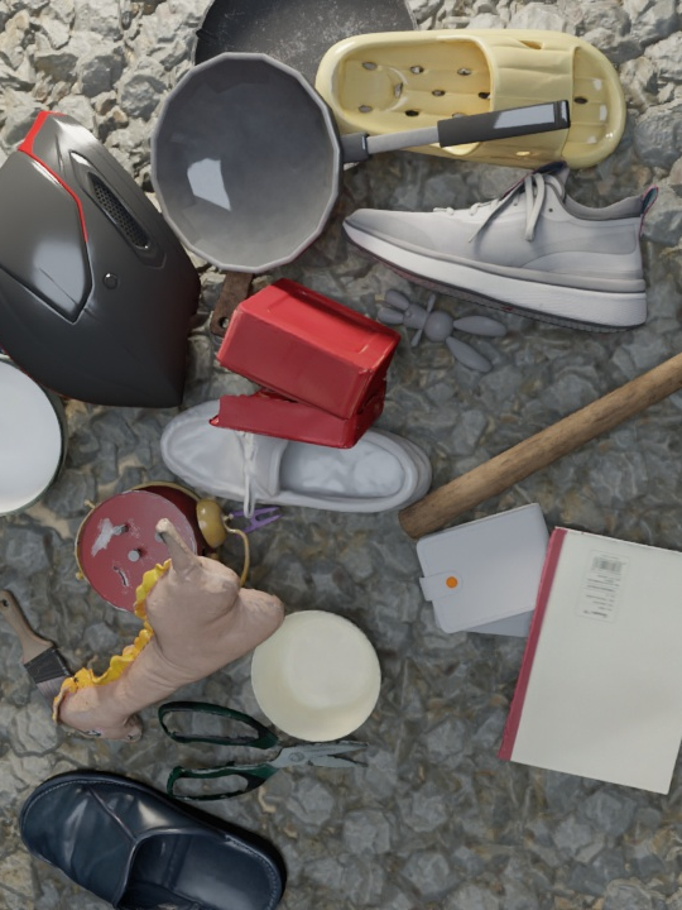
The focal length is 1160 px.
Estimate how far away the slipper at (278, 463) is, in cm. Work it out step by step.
Edges: (160, 439), (428, 490)
Real size parallel to the image plane: about 24.2 cm
Size in pixels = sqrt((428 - 160)^2 + (490 - 439)^2) = 273 px
Distance from the camera = focal length * real size / size in pixels = 1160 * 24.2 / 273 = 102.8 cm
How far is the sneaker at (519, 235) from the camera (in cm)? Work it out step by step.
Edges: (343, 219), (647, 297)
Real size parallel to the image plane: about 26.1 cm
Size in pixels = sqrt((647 - 343)^2 + (297 - 219)^2) = 314 px
Distance from the camera = focal length * real size / size in pixels = 1160 * 26.1 / 314 = 96.4 cm
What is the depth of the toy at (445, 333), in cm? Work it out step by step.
Edges: (376, 315), (491, 362)
Real size parallel to the image plane: about 10.9 cm
Size in pixels = sqrt((491 - 376)^2 + (362 - 315)^2) = 124 px
Distance from the camera = focal length * real size / size in pixels = 1160 * 10.9 / 124 = 102.0 cm
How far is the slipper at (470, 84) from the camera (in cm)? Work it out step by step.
Edges: (321, 98), (624, 98)
Real size parallel to the image plane: about 24.7 cm
Size in pixels = 624 - 321 = 303 px
Distance from the camera = focal length * real size / size in pixels = 1160 * 24.7 / 303 = 94.6 cm
